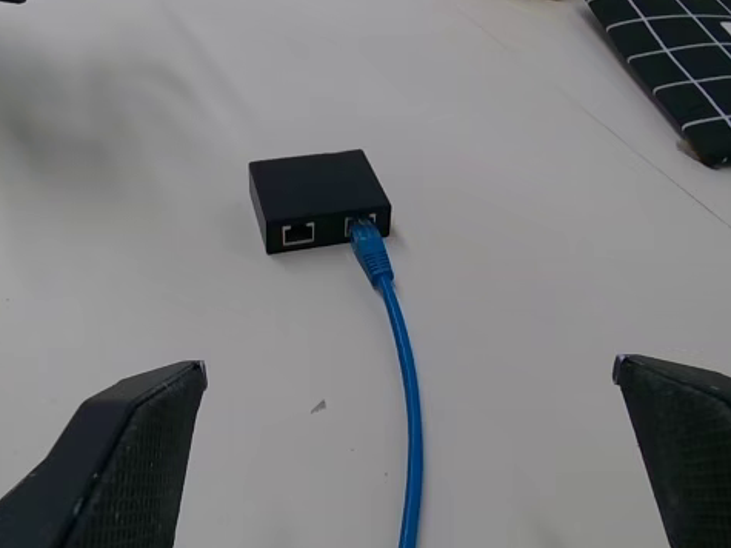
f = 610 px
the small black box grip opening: 0.059 m
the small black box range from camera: 0.270 m
